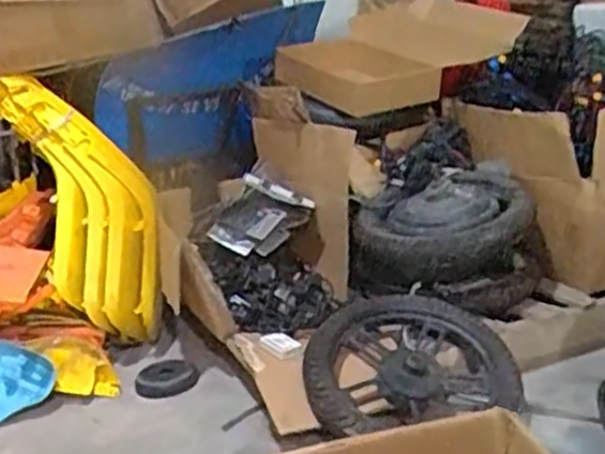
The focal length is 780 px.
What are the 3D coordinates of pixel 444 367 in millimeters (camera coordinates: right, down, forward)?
(263, 260, 1440)

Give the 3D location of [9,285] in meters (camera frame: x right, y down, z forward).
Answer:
(-0.646, 0.128, 1.723)

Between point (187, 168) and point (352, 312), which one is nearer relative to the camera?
point (352, 312)

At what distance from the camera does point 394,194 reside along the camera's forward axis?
66.96 inches

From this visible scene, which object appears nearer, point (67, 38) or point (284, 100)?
point (67, 38)

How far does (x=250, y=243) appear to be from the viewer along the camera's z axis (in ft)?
5.710

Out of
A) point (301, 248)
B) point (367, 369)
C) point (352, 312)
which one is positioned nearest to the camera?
point (367, 369)

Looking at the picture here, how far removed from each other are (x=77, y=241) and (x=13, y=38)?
0.445 meters

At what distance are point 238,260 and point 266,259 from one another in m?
0.062

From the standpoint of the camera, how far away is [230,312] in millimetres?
1595

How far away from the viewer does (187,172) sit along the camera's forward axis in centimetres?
200.7

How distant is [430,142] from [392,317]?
480 mm

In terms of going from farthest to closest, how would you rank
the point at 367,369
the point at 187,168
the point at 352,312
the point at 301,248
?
1. the point at 187,168
2. the point at 301,248
3. the point at 352,312
4. the point at 367,369

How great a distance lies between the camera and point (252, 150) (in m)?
1.935

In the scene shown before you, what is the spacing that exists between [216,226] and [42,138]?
42.7cm

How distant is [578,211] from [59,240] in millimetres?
1245

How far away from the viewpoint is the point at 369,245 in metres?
1.710

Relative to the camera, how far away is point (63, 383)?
5.354 ft

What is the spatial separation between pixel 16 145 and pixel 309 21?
2.744ft

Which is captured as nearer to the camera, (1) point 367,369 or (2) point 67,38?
(1) point 367,369

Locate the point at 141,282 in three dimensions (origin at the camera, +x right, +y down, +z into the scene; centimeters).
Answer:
(-35.2, 12.1, 171.7)

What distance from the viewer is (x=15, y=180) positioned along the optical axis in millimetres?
1972

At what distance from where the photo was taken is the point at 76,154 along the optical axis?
170.3cm
